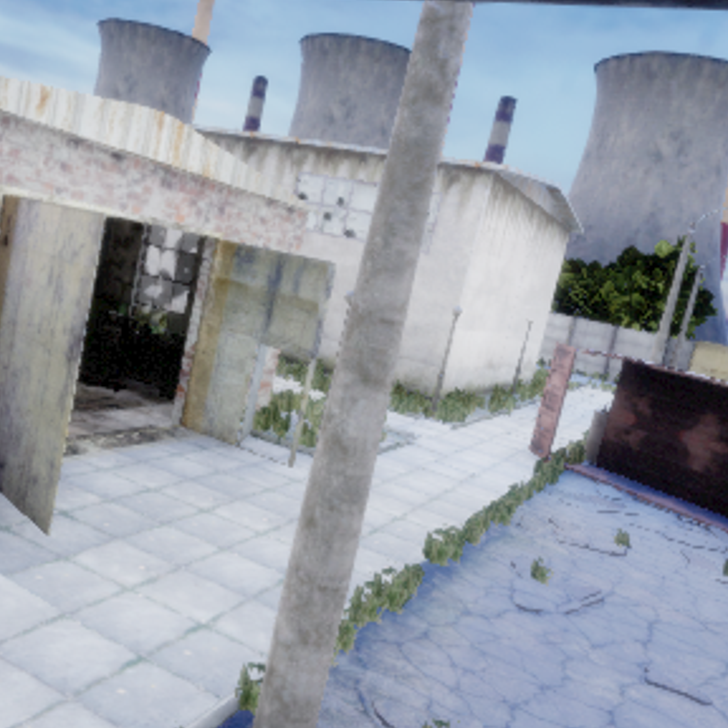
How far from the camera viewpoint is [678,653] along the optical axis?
10940 mm

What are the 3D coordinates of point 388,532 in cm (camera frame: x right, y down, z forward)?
(31, 267, 1295)

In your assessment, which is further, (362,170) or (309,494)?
(362,170)

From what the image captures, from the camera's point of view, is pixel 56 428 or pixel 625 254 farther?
pixel 625 254

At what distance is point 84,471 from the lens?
12212 mm

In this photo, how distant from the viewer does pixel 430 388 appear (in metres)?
28.1

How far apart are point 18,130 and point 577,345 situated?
171 feet

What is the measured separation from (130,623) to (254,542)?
3.21 metres

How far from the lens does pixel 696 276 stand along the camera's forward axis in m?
59.9

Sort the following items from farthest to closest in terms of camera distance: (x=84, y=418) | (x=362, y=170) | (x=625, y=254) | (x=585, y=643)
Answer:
(x=625, y=254), (x=362, y=170), (x=84, y=418), (x=585, y=643)

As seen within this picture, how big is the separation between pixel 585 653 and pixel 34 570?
6.58 m

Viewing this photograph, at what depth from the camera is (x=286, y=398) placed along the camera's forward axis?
20.4 m

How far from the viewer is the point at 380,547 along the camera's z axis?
39.8 feet

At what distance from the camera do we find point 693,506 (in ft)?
66.0

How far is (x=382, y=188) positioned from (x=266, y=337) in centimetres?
948

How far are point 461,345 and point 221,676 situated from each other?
22.6m

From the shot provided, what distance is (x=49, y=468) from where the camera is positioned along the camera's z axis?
30.4 feet

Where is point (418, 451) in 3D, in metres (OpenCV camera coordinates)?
(1.18, 2.11, 19.72)

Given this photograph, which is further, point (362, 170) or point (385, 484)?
point (362, 170)

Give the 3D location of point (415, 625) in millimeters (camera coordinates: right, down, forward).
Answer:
(553, 3092, 9681)

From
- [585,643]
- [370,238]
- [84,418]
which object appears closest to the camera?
[370,238]

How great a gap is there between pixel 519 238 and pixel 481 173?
20.8 ft

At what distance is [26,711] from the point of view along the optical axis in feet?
20.1
